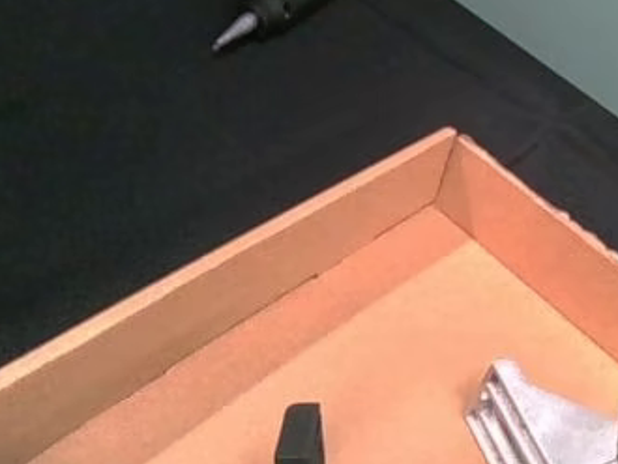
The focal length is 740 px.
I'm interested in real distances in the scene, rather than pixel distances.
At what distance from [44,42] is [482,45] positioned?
22.0 centimetres

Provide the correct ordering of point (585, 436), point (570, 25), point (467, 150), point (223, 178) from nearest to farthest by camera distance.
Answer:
1. point (585, 436)
2. point (467, 150)
3. point (223, 178)
4. point (570, 25)

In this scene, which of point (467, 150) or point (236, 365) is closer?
point (236, 365)

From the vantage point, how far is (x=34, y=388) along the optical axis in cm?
20.5

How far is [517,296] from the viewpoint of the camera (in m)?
0.283

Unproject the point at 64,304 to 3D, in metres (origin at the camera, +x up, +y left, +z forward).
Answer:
(-0.023, 0.080, 0.260)

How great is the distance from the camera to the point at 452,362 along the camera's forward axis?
0.854 ft

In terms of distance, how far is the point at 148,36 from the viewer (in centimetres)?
35.8

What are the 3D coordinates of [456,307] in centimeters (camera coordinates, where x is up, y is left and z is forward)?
(-2.8, -5.5, 27.6)

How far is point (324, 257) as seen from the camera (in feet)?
0.896

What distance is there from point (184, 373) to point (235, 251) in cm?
4.5

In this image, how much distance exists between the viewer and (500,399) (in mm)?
223

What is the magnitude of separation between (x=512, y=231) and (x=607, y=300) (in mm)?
44

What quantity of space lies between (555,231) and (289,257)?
0.098 meters

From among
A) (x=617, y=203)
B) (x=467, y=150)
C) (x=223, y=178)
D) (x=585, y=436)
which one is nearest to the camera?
(x=585, y=436)

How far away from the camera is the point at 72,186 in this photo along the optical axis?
0.292 metres

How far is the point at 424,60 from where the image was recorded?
1.240ft

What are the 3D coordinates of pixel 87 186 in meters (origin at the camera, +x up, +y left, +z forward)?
(0.018, 0.083, 0.293)

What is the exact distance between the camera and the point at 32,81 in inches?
12.87

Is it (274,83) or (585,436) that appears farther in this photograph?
(274,83)

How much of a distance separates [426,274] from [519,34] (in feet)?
1.754

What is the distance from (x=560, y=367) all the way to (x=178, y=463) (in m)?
0.135

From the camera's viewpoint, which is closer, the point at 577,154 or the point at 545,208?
the point at 545,208
